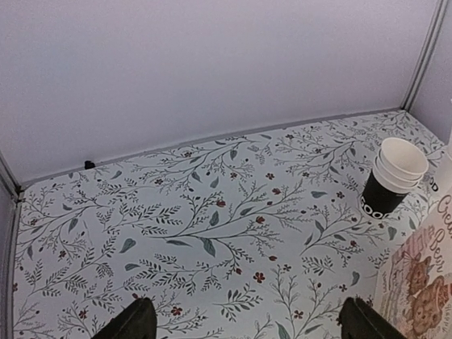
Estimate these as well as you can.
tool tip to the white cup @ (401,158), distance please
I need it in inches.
16.8 inches from the fingertips.
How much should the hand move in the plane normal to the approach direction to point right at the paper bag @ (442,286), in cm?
The in-plane displacement from the gripper axis to the paper bag @ (442,286) amounts to 18.5 centimetres to the right and 9.6 centimetres down.
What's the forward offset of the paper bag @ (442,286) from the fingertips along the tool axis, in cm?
Close to 7.6 centimetres.
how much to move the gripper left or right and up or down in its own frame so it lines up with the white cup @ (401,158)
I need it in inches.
The gripper should go 10.3 inches to the right and 2.7 inches down.
